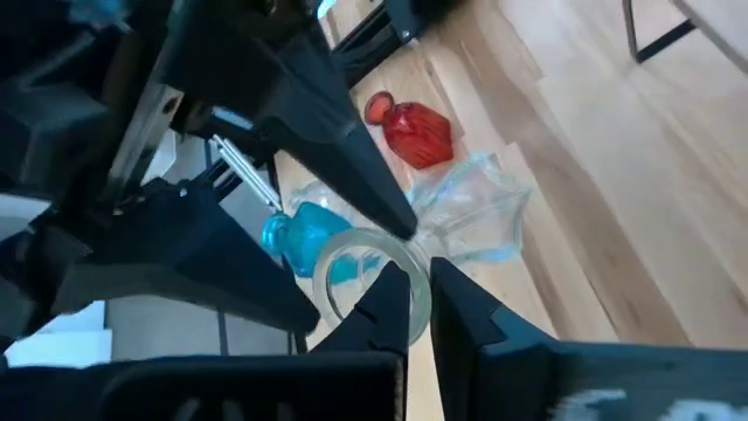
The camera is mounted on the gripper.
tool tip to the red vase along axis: 12.4 in.
